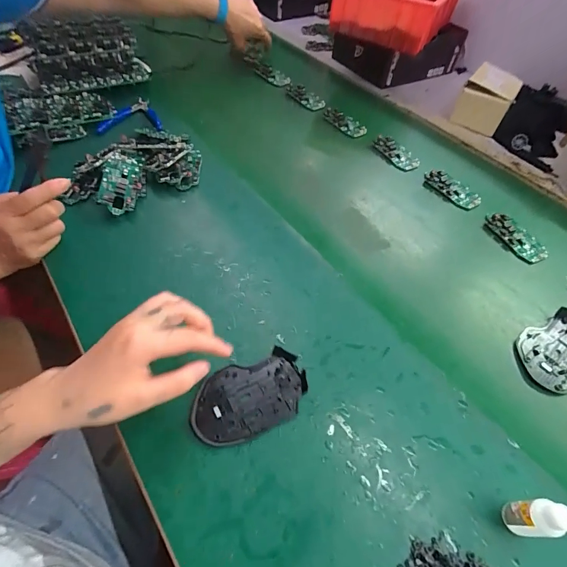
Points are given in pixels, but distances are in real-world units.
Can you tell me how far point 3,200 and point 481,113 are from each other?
2.587 ft

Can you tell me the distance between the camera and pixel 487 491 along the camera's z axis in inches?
12.17

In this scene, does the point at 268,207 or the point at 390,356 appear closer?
the point at 390,356

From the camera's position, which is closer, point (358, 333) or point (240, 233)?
point (358, 333)

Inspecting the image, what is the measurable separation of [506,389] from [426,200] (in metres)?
0.315

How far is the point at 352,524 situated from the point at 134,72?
2.698 feet

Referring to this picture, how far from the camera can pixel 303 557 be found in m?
0.277

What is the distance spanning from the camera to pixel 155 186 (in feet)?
1.709

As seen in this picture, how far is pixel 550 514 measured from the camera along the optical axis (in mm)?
257

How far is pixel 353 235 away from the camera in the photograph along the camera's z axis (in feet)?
1.668

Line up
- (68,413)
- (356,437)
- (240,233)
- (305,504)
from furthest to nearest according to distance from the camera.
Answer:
(240,233) → (356,437) → (305,504) → (68,413)

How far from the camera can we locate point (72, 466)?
0.423 m

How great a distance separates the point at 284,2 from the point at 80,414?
1.167 metres

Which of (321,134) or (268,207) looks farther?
(321,134)

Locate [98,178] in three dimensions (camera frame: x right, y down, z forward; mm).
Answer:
(-278, -157, 523)

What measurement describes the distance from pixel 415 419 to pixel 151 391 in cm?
24.8

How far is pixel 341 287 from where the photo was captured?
0.440m

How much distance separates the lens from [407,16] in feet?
2.176

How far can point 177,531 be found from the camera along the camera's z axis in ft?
0.928

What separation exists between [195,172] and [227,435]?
38.9 cm

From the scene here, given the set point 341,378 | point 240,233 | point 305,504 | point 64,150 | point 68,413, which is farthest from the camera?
point 64,150

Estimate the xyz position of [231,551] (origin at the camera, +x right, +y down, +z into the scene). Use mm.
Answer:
(-42, 213, 278)

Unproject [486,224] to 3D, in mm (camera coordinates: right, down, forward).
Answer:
(306, -89, 526)
